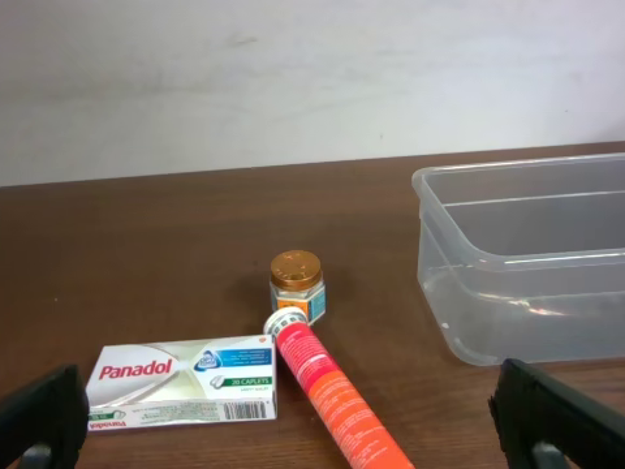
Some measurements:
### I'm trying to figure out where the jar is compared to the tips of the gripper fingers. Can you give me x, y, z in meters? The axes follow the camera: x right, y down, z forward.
(0.005, 0.002, 0.221)

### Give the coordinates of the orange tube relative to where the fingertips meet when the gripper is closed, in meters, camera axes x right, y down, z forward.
(0.042, 0.074, 0.130)

